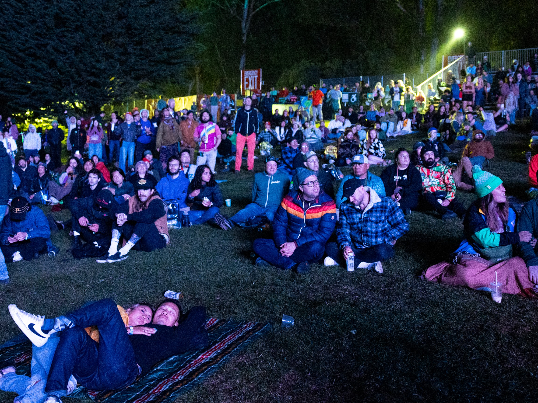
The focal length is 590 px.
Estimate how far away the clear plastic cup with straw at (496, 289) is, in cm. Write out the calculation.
Edge pixels: (495, 274), (500, 303)
Real size ≈ 28.3 cm
Size in pixels = √((500 - 495)² + (303 - 274)²) = 29 px
Depth = focal length · real size / size in pixels = 590 · 28.3 / 29 = 575.8 cm
